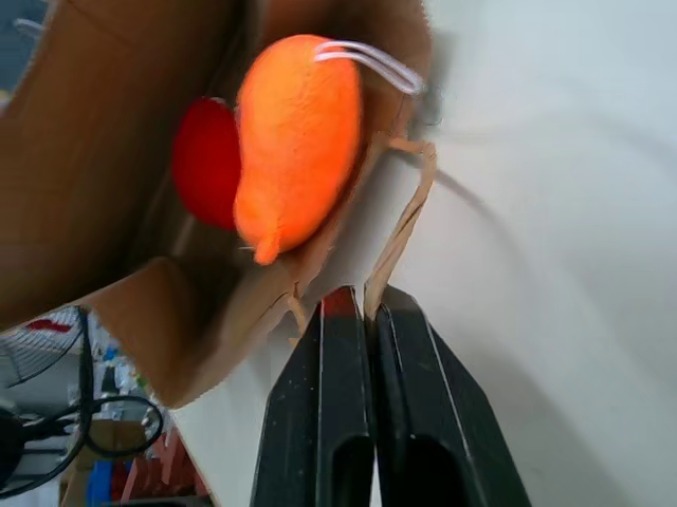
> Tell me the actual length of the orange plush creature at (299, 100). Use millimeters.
83 millimeters
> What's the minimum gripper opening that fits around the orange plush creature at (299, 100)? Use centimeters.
4.7 centimeters
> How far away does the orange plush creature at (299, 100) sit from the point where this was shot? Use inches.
6.0 inches
